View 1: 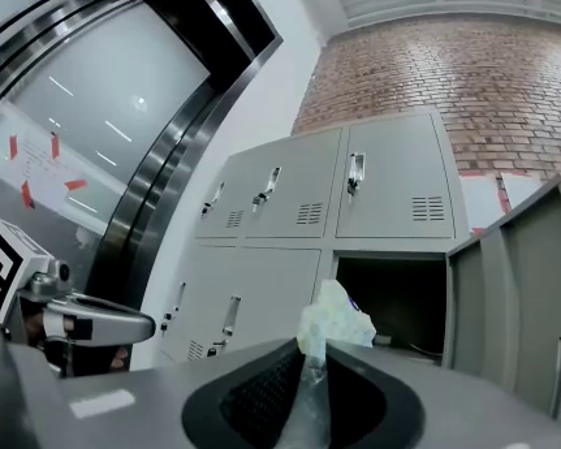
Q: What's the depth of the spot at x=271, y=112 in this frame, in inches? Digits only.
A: 50.3
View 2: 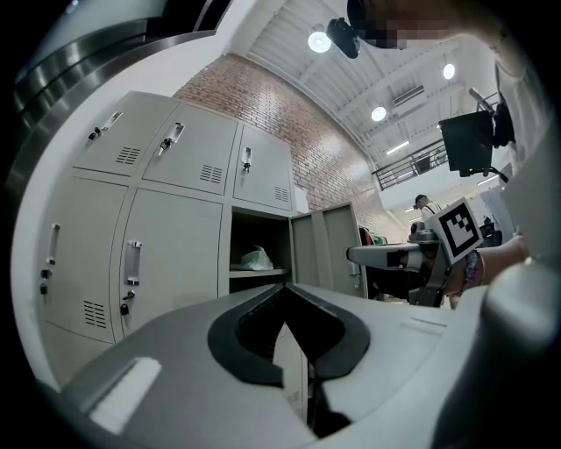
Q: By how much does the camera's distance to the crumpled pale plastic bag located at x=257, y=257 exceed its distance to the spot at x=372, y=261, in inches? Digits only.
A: 12.3
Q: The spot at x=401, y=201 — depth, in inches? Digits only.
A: 133.9
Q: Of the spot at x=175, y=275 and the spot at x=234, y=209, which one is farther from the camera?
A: spot at x=234, y=209
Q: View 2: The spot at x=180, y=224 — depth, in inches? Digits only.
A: 12.0
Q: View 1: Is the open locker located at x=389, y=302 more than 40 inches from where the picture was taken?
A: no
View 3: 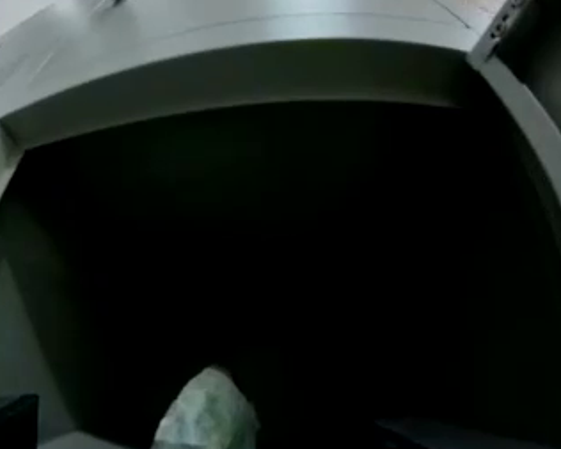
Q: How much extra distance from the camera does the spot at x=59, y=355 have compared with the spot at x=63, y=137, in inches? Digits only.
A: 1.1
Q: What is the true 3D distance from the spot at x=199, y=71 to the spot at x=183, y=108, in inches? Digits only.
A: 0.7
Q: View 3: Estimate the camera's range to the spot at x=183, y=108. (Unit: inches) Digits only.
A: 4.6
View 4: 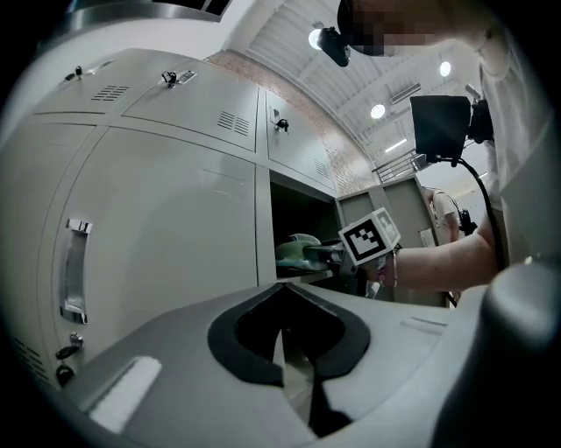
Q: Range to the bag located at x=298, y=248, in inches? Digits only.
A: 12.5
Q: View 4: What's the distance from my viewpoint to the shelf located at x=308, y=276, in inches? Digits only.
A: 11.0
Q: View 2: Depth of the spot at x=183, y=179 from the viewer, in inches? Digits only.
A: 13.2
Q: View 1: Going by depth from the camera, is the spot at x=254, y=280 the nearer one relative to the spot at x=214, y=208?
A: yes
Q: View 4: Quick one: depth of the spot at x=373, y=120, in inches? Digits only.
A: 128.8
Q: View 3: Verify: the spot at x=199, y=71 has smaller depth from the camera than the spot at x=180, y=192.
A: yes
